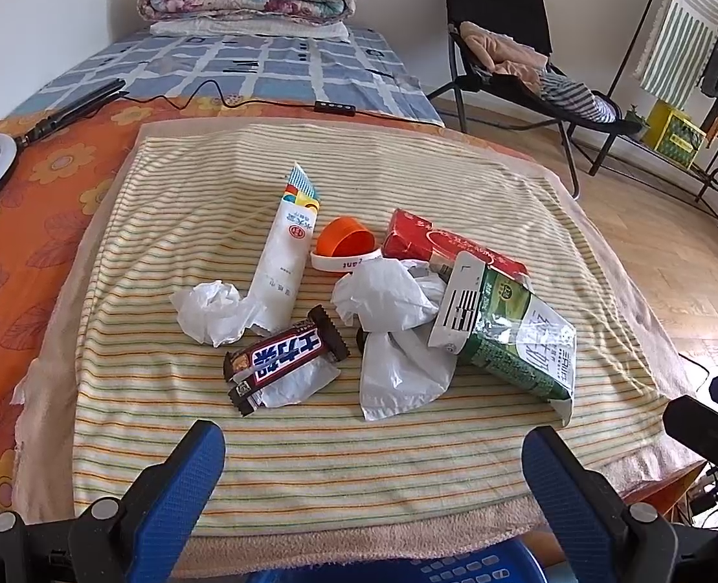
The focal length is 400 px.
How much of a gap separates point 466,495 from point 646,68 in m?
2.088

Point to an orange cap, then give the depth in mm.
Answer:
(344,240), 317 mm

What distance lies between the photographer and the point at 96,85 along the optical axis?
67.5 centimetres

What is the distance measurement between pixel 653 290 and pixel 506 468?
123.4 cm

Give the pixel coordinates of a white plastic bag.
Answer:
(393, 330)

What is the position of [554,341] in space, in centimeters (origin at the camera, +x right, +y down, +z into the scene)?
(16.0, 3.9, 29.9)

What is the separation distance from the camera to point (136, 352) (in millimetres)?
250

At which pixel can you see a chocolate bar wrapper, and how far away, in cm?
(284, 356), 26.2 cm

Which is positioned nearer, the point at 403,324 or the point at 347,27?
the point at 403,324

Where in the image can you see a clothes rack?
[644, 19]

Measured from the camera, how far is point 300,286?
32.8cm

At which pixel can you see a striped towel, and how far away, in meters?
(303, 461), 0.233 meters

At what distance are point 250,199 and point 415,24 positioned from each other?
1.679 m

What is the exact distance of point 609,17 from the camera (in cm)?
136.7

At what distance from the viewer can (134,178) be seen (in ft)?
1.261

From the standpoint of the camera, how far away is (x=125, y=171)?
404 mm

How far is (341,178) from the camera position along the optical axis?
44.5 centimetres

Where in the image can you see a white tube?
[282,253]

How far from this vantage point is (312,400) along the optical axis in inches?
10.32

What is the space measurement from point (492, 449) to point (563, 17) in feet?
6.741

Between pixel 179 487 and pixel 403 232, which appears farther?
pixel 403 232

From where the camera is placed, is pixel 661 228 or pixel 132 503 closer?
pixel 132 503

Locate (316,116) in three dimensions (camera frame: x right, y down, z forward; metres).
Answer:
(-0.068, -0.282, 0.598)
